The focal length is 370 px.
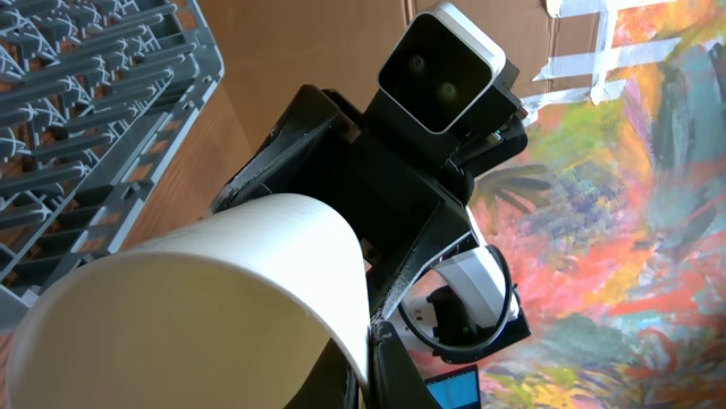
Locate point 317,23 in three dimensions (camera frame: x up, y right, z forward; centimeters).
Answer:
(40.5, -10.4, 81.5)

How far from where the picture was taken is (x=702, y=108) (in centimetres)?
98.3

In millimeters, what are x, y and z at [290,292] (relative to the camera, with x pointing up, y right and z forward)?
(-16, -13, 67)

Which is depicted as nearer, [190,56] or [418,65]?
[418,65]

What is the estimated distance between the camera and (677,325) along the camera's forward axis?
1.512m

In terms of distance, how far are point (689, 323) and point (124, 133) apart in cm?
203.6

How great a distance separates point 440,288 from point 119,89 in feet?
1.617

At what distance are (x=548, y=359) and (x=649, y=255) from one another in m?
0.644

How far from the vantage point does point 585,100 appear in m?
0.948

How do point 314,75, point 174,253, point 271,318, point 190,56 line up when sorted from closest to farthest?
point 174,253 < point 271,318 < point 190,56 < point 314,75

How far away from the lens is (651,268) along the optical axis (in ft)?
4.343

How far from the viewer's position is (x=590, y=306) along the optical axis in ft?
4.684

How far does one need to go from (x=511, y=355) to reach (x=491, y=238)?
0.708 meters

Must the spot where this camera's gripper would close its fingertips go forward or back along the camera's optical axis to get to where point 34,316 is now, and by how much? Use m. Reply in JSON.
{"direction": "back", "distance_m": 0.018}

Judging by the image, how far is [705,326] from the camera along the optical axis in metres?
1.521

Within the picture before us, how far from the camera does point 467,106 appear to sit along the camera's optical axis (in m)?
0.165

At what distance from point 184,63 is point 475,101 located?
559mm

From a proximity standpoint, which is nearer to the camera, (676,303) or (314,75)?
(314,75)

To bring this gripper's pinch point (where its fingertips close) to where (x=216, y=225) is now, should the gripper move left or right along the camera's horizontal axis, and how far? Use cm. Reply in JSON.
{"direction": "left", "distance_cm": 3.3}

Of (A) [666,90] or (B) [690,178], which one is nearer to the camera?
(A) [666,90]

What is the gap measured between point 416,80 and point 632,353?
6.547 feet

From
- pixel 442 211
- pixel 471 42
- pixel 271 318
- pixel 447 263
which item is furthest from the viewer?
pixel 447 263

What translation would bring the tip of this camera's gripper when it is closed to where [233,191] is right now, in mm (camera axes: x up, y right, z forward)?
(39, -45, 33)

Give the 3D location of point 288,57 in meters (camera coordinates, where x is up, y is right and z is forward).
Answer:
(0.347, -0.176, 0.859)

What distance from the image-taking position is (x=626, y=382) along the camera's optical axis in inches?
68.82

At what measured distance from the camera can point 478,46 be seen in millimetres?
157

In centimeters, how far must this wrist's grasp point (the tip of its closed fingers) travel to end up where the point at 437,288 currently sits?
43.9
